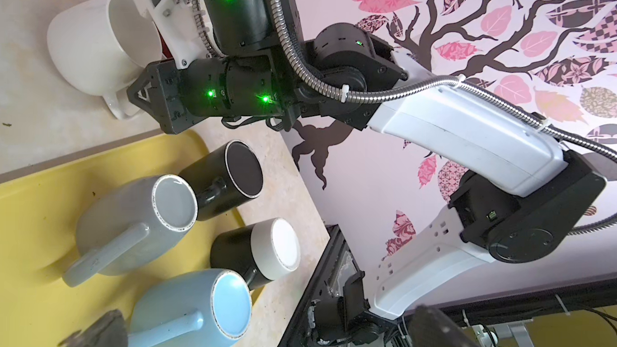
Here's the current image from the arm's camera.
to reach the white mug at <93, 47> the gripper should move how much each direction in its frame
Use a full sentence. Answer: Getting the fingertips onto the white mug at <93, 47> requires moving 18.2cm left, 4.1cm up and 26.8cm forward.
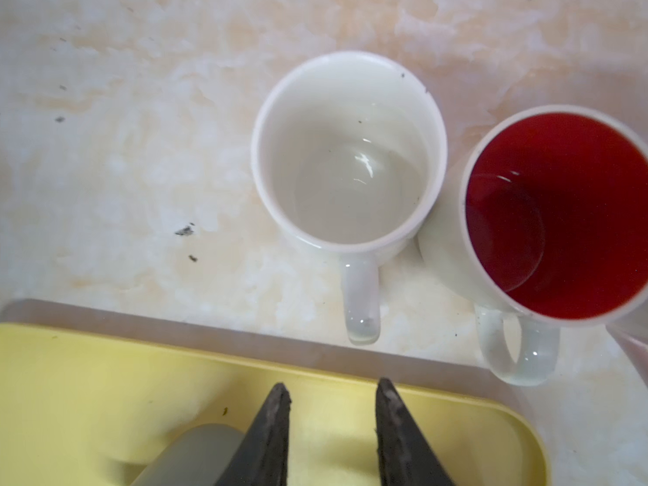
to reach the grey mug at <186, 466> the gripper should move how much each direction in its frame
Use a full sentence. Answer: Getting the fingertips onto the grey mug at <186, 466> requires moving 7.7cm left, 8.3cm down and 2.3cm forward.
